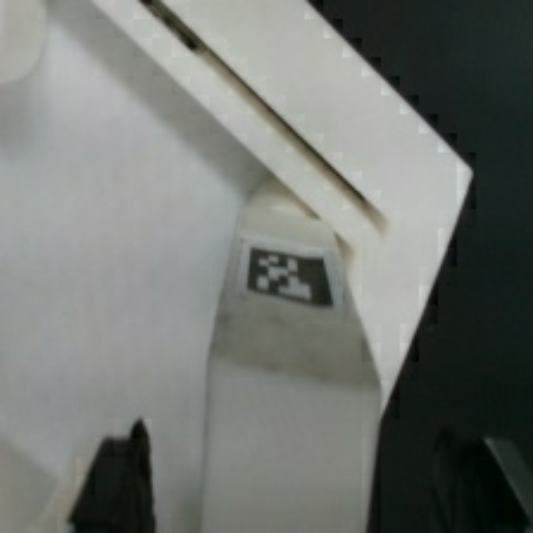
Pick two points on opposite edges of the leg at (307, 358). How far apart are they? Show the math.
Real span ≈ 2.9 cm
Opposite edges: (210, 354), (369, 362)
Span in pixels = √((369 - 210)² + (362 - 354)²) = 159 px
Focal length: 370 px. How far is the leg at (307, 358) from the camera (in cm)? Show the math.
Distance from the camera = focal length · real span / span in pixels = 370 · 2.9 / 159 = 6.7 cm
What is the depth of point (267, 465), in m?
0.065
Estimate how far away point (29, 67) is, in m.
0.138
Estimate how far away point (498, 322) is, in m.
0.159
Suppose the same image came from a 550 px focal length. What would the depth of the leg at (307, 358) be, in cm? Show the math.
Distance from the camera = focal length · real span / span in pixels = 550 · 2.9 / 159 = 10.0 cm
